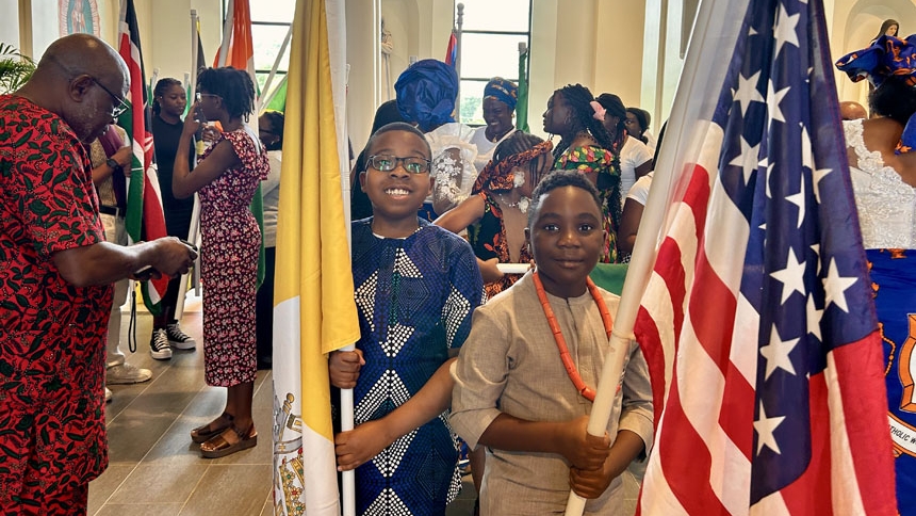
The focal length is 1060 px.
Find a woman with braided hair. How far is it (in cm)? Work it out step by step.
Position in the image: (589, 152)
Opposite edges: (566, 86), (619, 259)
Size in the image = √((619 - 566)² + (259 - 86)²) = 181 px
Physical size ≈ 71.6 cm
Distance = focal length · physical size / size in the image = 1060 · 71.6 / 181 = 419.3 cm
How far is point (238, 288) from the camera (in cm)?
430.7
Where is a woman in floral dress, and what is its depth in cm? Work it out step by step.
Position in the image: (226, 250)
Opposite edges: (223, 70), (229, 451)
Size in the image = √((229 - 223)² + (451 - 70)²) = 381 px
Physical size ≈ 154.7 cm
Distance = focal length · physical size / size in the image = 1060 · 154.7 / 381 = 430.4 cm
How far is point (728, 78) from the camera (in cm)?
242.0
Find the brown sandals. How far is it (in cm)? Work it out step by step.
Position in the image: (228, 447)
Opposite edges: (200, 452), (257, 432)
Size in the image = √((257 - 200)² + (452 - 432)²) = 60 px
Physical size ≈ 24.6 cm
Distance = focal length · physical size / size in the image = 1060 · 24.6 / 60 = 434.6 cm
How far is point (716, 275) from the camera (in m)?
2.412
